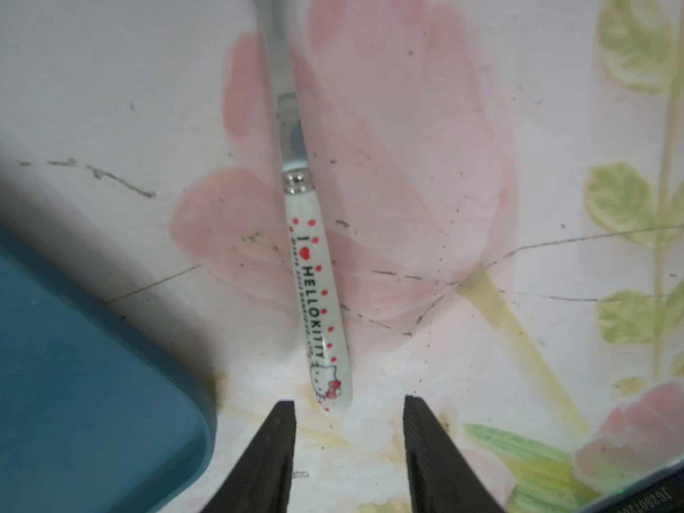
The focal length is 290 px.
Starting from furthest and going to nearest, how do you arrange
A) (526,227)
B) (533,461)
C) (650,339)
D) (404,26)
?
(533,461) > (650,339) > (526,227) > (404,26)

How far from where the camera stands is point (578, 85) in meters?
0.08

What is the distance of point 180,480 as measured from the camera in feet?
0.39

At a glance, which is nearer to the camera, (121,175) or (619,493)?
(121,175)

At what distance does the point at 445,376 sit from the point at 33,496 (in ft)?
0.60

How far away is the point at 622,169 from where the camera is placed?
94 mm

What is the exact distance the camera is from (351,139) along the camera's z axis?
0.283 feet

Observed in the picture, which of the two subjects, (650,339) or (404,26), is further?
(650,339)

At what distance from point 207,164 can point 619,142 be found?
13.0 centimetres

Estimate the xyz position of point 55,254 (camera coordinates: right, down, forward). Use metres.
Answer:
(-0.092, -0.001, 0.094)

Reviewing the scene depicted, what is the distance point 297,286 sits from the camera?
0.10 m

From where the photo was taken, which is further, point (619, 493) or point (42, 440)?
point (619, 493)

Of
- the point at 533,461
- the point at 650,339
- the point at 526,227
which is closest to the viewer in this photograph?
the point at 526,227

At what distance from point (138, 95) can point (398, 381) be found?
0.422 feet

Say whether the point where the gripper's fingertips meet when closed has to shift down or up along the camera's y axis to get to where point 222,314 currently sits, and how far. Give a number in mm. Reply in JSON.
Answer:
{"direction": "up", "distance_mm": 29}

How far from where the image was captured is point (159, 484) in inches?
4.98

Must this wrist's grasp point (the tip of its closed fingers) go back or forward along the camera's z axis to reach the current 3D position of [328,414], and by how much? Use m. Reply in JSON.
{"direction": "forward", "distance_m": 0.032}

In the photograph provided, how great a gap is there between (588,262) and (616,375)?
0.06 metres

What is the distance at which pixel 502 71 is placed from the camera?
82mm

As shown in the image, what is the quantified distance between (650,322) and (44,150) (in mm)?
223

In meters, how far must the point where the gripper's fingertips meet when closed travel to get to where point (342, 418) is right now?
0.04

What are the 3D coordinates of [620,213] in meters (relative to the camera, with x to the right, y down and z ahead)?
(0.098, -0.014, 0.099)

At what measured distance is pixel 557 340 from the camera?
11.9cm

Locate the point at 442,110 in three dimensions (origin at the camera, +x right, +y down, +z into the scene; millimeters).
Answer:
(30, -41, 85)

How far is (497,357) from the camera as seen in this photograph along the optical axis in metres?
0.12

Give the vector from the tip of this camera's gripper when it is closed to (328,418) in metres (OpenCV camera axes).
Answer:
(-0.008, 0.017, 0.032)

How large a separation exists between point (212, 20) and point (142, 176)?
4.6cm
